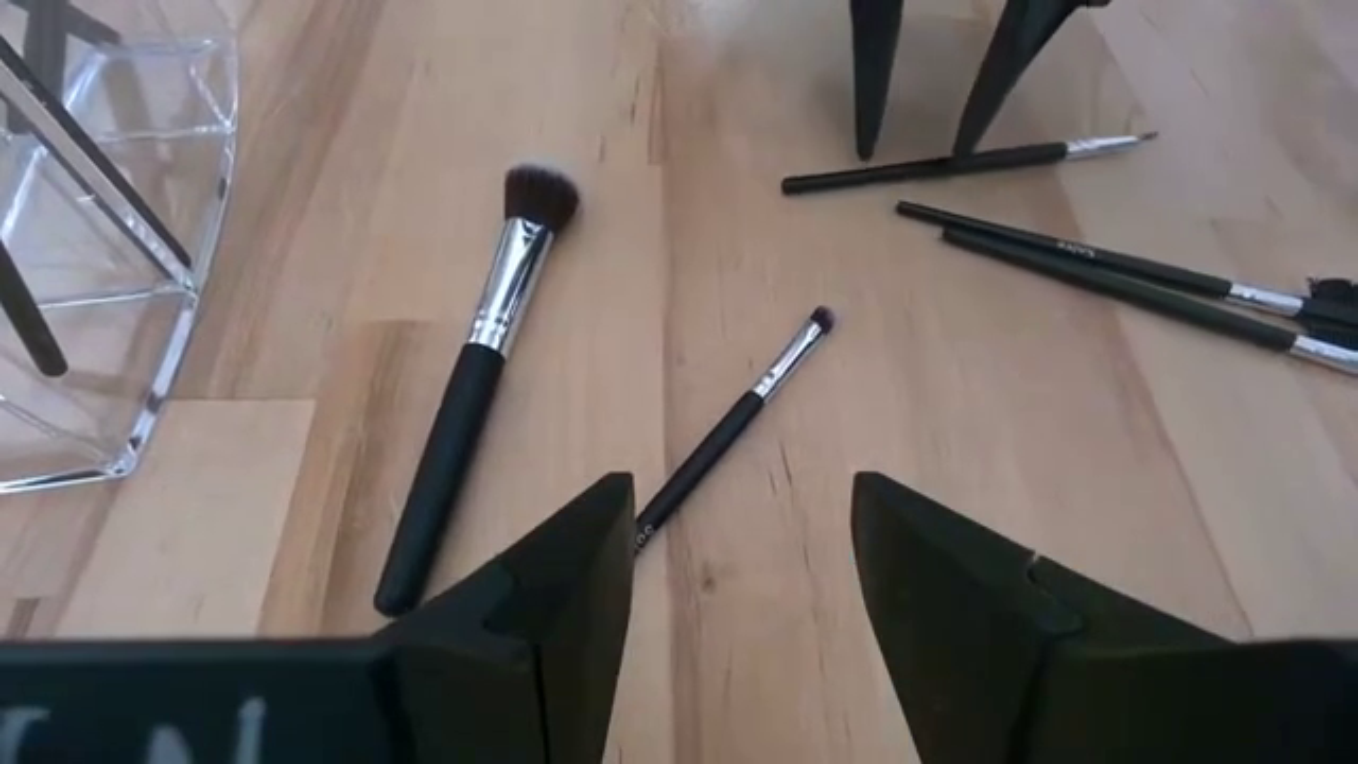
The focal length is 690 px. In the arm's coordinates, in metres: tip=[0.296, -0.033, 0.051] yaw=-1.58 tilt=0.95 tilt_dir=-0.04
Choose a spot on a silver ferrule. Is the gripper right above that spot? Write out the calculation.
Silver ferrule: at (525, 236)
Spot straight below the gripper: (721, 616)
Gap right in the image ≈ -0.056 m
Gap up in the image ≈ 0.105 m
Image right, in the arm's axes = (cos(yaw), sin(yaw)) = (cos(-1.58), sin(-1.58)) = (-0.009, -1.000)
Image up, in the arm's axes = (-sin(yaw), cos(yaw)) = (1.000, -0.009)
Move = gap right · image right + gap up · image up = -0.056 · (-0.009, -1.000) + 0.105 · (1.000, -0.009) = (0.106, 0.055) m
New position = tip + move = (0.296, -0.033) + (0.106, 0.055) = (0.402, 0.022) m
Length of the move = √(0.106² + 0.055²) = 0.119 m
Lined up (within 0.02 m)? 0.119 ≥ 0.02, so no
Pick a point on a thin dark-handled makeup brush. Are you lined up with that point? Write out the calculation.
Thin dark-handled makeup brush: at (540, 189)
Spot straight below the gripper: (721, 616)
Gap right in the image ≈ -0.053 m
Gap up in the image ≈ 0.123 m
Image right, in the arm's axes = (cos(yaw), sin(yaw)) = (cos(-1.58), sin(-1.58)) = (-0.009, -1.000)
Image up, in the arm's axes = (-sin(yaw), cos(yaw)) = (1.000, -0.009)
Move = gap right · image right + gap up · image up = -0.053 · (-0.009, -1.000) + 0.123 · (1.000, -0.009) = (0.123, 0.052) m
New position = tip + move = (0.296, -0.033) + (0.123, 0.052) = (0.419, 0.019) m
Length of the move = √(0.123² + 0.052²) = 0.134 m
Lined up (within 0.02 m)? 0.134 ≥ 0.02, so no
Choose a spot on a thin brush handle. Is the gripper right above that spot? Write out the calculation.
Thin brush handle: at (1142, 296)
Spot straight below the gripper: (721, 616)
Gap right in the image ≈ 0.130 m
Gap up in the image ≈ 0.094 m
Image right, in the arm's axes = (cos(yaw), sin(yaw)) = (cos(-1.58), sin(-1.58)) = (-0.009, -1.000)
Image up, in the arm's axes = (-sin(yaw), cos(yaw)) = (1.000, -0.009)
Move = gap right · image right + gap up · image up = 0.130 · (-0.009, -1.000) + 0.094 · (1.000, -0.009) = (0.093, -0.131) m
New position = tip + move = (0.296, -0.033) + (0.093, -0.131) = (0.389, -0.164) m
Length of the move = √(0.093² + (-0.131)²) = 0.161 m
Lined up (within 0.02 m)? 0.161 ≥ 0.02, so no
